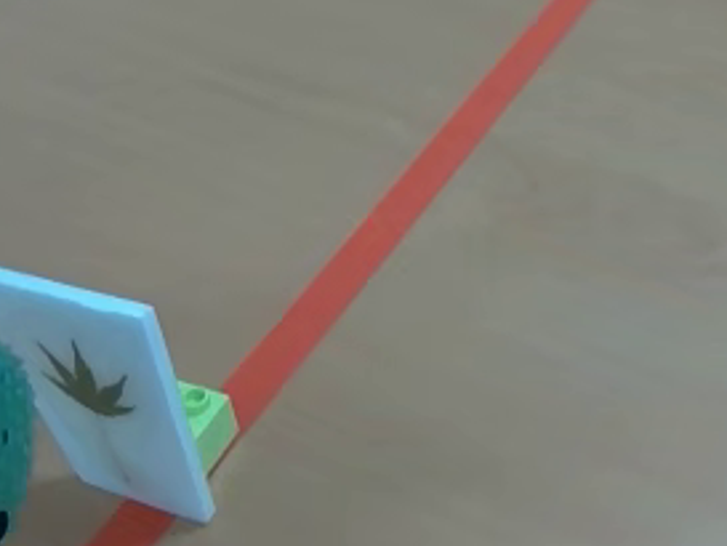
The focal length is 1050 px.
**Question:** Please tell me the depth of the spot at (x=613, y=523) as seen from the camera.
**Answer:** Approximately 33.8cm.

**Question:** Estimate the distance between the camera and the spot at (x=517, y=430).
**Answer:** Approximately 36.9cm.

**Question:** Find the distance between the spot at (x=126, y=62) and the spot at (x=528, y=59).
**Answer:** Approximately 20.1cm.

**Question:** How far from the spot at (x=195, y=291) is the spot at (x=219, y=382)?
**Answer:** Approximately 4.9cm.

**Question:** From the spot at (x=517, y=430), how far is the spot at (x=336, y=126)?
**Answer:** Approximately 19.5cm.

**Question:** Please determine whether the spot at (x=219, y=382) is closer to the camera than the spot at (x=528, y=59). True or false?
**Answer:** True.

